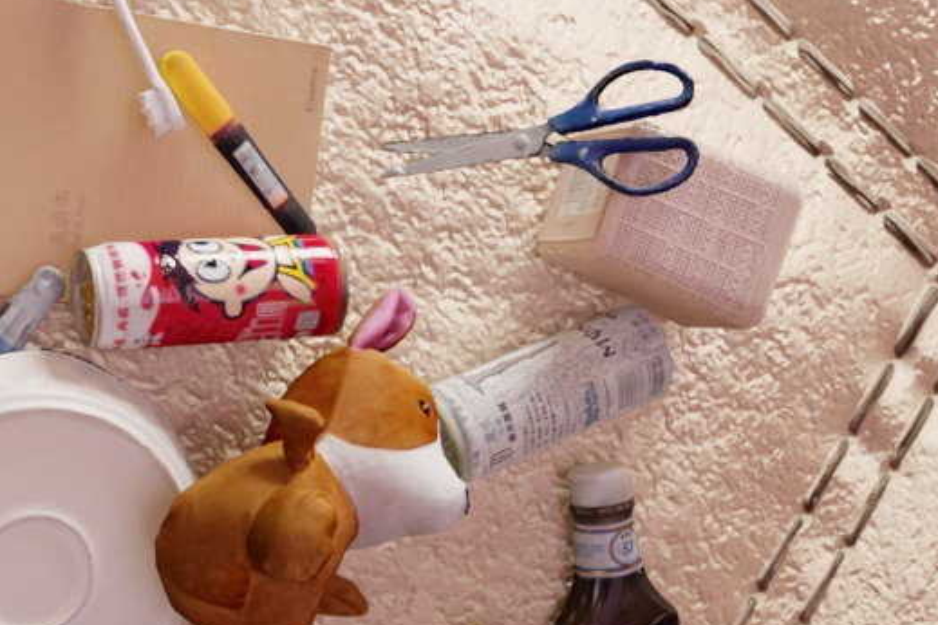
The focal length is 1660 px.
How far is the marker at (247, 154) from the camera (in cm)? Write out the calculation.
Edge pixels: (165, 54), (303, 235)
True size across the line of sight ≈ 11.7 cm
Size in pixels = sqrt((303 - 165)^2 + (235 - 54)^2) = 228 px
Distance from the camera = focal length * true size / size in pixels = 1660 * 11.7 / 228 = 85.2 cm
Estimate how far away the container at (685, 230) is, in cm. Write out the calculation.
Edge pixels: (554, 186), (782, 267)
True size across the line of sight ≈ 13.5 cm
Size in pixels = sqrt((782 - 554)^2 + (267 - 186)^2) = 242 px
Distance from the camera = focal length * true size / size in pixels = 1660 * 13.5 / 242 = 92.6 cm
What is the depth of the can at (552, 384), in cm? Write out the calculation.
Edge pixels: (441, 438), (668, 343)
True size across the line of sight ≈ 13.8 cm
Size in pixels = sqrt((668 - 441)^2 + (438 - 343)^2) = 246 px
Distance from the camera = focal length * true size / size in pixels = 1660 * 13.8 / 246 = 93.1 cm
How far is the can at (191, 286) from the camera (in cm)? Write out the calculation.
Edge pixels: (71, 298), (346, 285)
True size across the line of sight ≈ 13.9 cm
Size in pixels = sqrt((346 - 71)^2 + (298 - 285)^2) = 275 px
Distance from the camera = focal length * true size / size in pixels = 1660 * 13.9 / 275 = 83.9 cm
